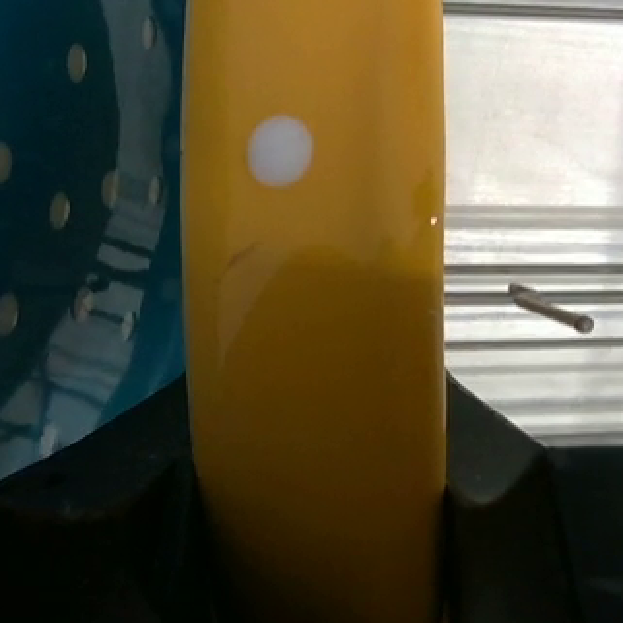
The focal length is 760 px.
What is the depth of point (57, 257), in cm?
15.7
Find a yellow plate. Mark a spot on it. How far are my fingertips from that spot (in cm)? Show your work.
Where the fingertips would meet: pixel (325, 337), depth ~ 14.9 cm
Yellow plate: pixel (313, 181), depth ~ 7.8 cm
Ahead = object depth - fingertip depth = 7.8 - 14.9 = -7.1 cm
Right of the fingertips ~ 0.2 cm
Down from the fingertips ~ -2.4 cm
Total distance = sqrt(ahead**2 + right**2 + down**2) = sqrt((-7.1)**2 + 0.2**2 + (-2.4)**2) = 7.5 cm
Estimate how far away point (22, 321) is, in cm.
14.9
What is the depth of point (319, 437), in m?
0.080
